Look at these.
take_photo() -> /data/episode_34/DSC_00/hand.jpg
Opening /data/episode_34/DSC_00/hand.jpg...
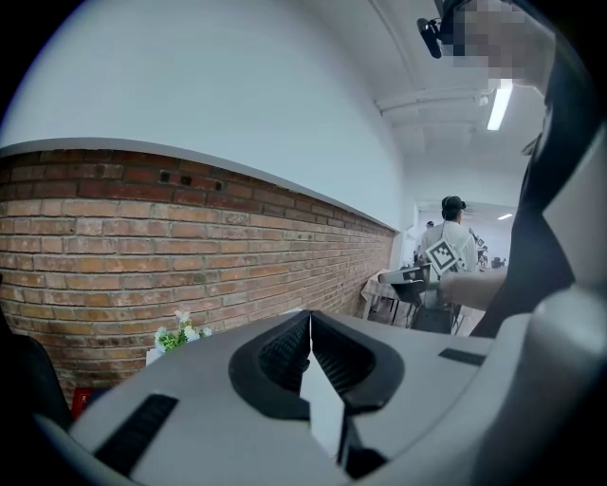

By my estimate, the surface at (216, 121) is 31.3 cm from the camera.
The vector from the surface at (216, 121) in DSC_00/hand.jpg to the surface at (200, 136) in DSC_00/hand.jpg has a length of 7.4 cm.
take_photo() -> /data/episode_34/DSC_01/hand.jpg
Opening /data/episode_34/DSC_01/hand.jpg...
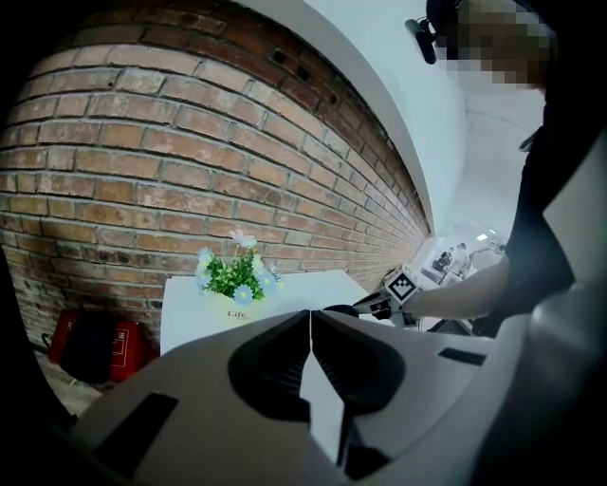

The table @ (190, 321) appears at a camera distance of 24.4 cm.
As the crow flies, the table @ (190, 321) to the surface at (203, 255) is 16.7 cm.
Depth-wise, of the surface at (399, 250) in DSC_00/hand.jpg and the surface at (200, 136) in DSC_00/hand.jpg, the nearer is the surface at (200, 136) in DSC_00/hand.jpg.
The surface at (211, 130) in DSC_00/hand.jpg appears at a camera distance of 31.2 cm.
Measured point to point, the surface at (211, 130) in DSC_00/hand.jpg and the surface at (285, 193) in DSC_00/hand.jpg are 43.1 cm apart.
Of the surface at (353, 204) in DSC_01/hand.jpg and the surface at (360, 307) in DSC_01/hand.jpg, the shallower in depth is the surface at (360, 307) in DSC_01/hand.jpg.
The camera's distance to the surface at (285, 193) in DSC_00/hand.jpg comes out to 70.0 cm.
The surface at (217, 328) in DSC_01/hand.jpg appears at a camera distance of 26.4 cm.
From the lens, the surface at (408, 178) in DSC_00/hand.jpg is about 239.1 cm away.
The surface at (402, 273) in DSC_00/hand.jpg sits 30.0 cm from the camera.
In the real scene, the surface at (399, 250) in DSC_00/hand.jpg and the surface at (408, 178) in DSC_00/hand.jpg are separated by 145.4 cm, point to point.
